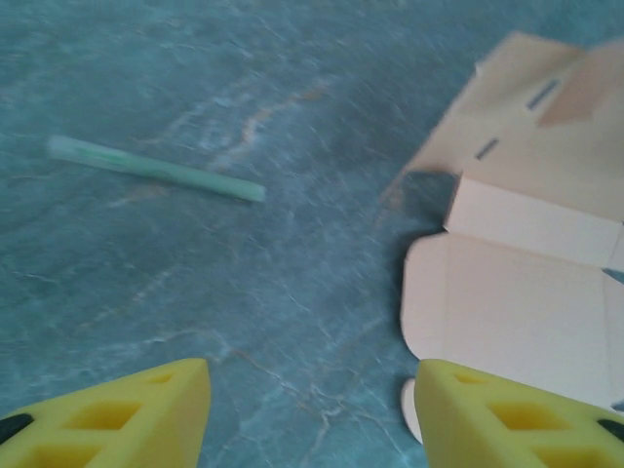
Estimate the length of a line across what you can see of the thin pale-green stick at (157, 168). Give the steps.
True size ≈ 12.5 cm
Endpoints: (47, 144), (265, 192)
Size in the image = √((265 − 47)² + (192 − 144)²) = 223 px
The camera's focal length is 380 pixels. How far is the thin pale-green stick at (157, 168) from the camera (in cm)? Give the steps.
Depth = focal length × true size ÷ size in the image = 380 × 12.5 ÷ 223 = 21.3 cm
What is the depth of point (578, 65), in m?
0.18
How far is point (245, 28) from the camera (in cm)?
28.6
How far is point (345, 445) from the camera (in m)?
0.21
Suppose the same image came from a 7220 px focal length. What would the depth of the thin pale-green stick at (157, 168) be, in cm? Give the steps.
Depth = focal length × true size ÷ size in the image = 7220 × 12.5 ÷ 223 = 404.7 cm
